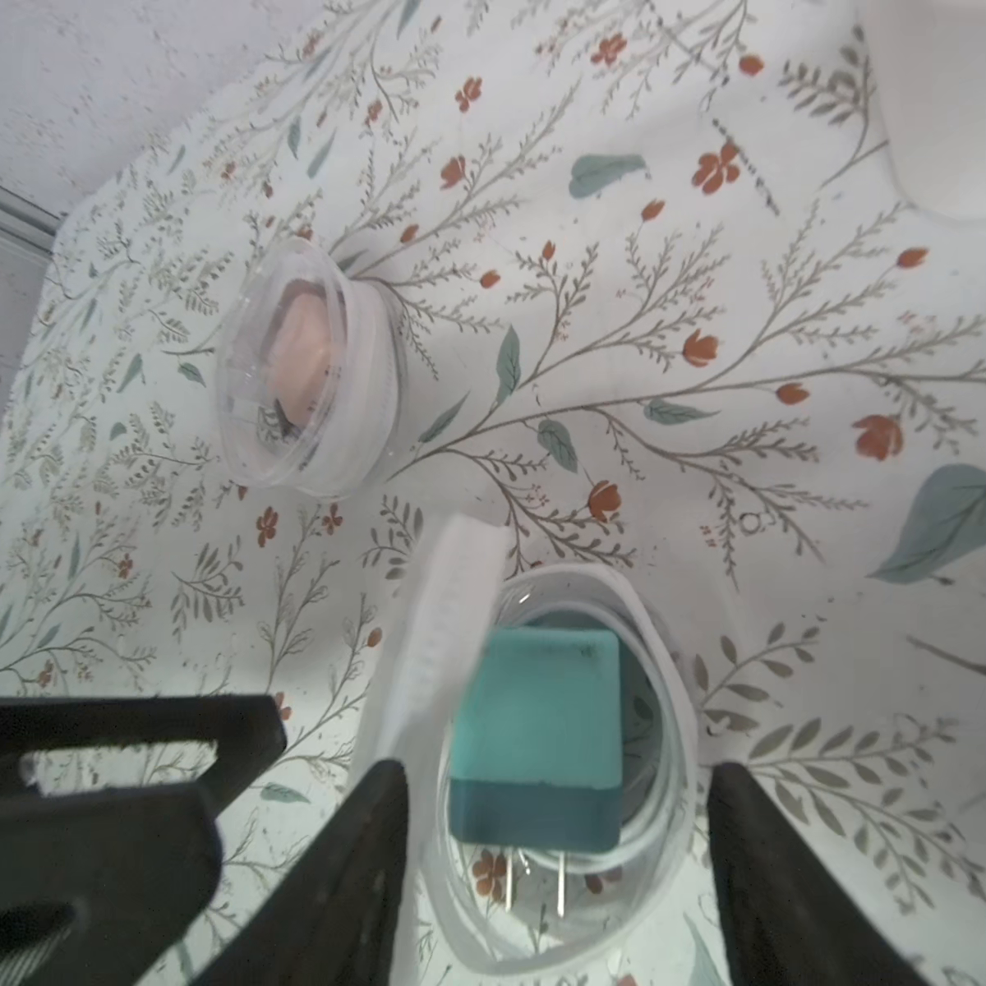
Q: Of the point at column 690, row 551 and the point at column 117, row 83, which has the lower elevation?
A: The point at column 690, row 551
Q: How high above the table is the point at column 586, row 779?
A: 3.1 centimeters
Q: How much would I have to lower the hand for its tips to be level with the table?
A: 6.5 centimeters
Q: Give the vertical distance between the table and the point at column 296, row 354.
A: 3.2 centimeters
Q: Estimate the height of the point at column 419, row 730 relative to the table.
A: 6.5 centimeters
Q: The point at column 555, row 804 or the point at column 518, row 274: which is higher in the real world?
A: The point at column 555, row 804
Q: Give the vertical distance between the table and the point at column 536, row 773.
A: 3.5 centimeters
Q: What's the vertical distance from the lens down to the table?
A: 15.8 centimeters
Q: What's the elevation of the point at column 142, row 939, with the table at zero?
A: 10.8 centimeters
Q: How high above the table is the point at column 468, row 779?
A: 4.0 centimeters
